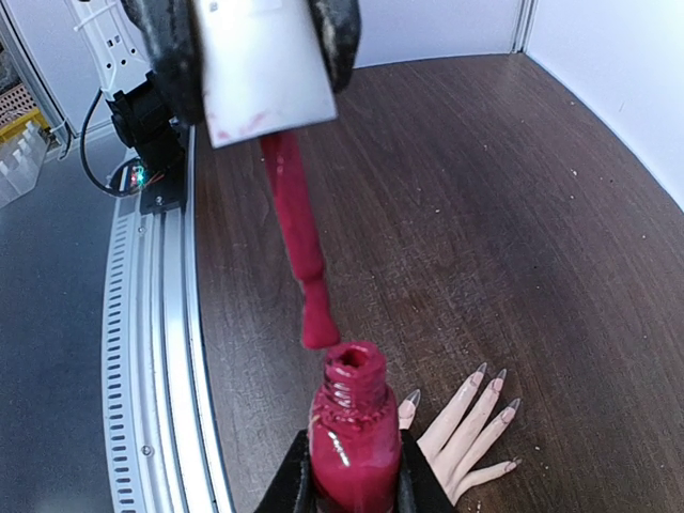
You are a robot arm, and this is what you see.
Could you work out the distance between the surface at (87,391) and the white cylindrical cap at (262,64)?
=> About 42.3 cm
When you look at this photo, can you tell me which of the two, the surface at (622,423) or the white cylindrical cap at (262,64), is positioned farther away from the camera that took it?
=> The surface at (622,423)
How much farther off is the surface at (261,403) than the red-coated brush stem at (299,246)?
=> About 25.8 cm
Give the depth of the surface at (376,20) relative to the camera.
=> About 58.1 cm
Distance of the red-coated brush stem at (299,246) relative to the surface at (362,162)?
=> About 43.7 cm
Camera-to-surface at (121,239) range?
=> About 41.7 cm
How far is the surface at (362,162) from me, looking through this camera?
=> About 46.8 cm
